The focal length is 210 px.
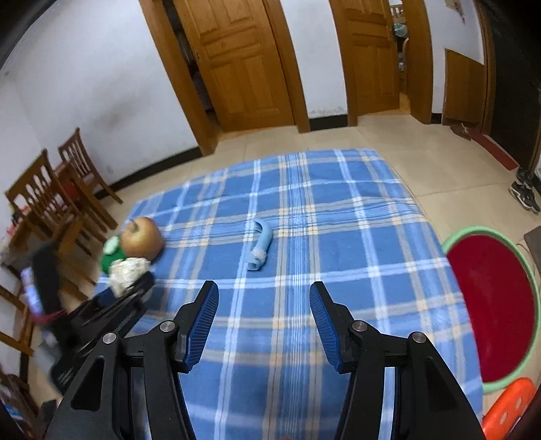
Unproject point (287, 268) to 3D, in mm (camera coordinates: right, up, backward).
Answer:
(24, -41, -231)

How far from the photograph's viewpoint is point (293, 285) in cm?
21.6

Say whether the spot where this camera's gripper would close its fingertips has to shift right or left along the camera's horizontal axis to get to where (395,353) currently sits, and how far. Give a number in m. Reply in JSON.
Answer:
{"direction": "right", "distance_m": 0.049}

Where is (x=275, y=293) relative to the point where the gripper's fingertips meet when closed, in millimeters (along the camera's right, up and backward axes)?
(9, -29, -85)

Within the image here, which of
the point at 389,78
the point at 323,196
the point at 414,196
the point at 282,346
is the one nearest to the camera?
the point at 282,346

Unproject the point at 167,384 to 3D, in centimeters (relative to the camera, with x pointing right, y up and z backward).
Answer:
(-2.9, -4.6, -4.5)

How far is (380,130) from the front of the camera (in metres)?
1.458

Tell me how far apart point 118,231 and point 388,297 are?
1.803m

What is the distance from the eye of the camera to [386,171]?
29.5 centimetres

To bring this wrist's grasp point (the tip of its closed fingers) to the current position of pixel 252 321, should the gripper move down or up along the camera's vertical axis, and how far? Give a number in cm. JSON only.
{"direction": "down", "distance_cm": 5.5}

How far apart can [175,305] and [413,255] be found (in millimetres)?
289

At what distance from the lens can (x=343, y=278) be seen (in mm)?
206

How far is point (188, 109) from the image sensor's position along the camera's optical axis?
1440 mm

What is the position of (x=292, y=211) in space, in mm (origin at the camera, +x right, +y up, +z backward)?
(37, 28, -285)

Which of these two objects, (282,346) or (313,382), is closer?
(313,382)

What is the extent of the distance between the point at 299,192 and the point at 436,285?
8.89 inches

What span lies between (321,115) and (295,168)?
5.000ft

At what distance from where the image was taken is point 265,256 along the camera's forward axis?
0.788 feet

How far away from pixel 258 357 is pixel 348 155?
13.31 inches

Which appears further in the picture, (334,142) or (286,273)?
(334,142)

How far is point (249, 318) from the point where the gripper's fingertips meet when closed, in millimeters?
92

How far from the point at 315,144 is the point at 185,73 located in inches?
49.23

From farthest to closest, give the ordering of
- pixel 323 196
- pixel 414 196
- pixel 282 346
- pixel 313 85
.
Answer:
pixel 313 85 → pixel 414 196 → pixel 323 196 → pixel 282 346

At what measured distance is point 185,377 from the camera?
0.168m

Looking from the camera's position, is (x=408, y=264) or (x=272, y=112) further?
(x=272, y=112)

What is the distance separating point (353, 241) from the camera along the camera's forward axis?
0.232m

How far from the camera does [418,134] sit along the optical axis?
131.9 cm
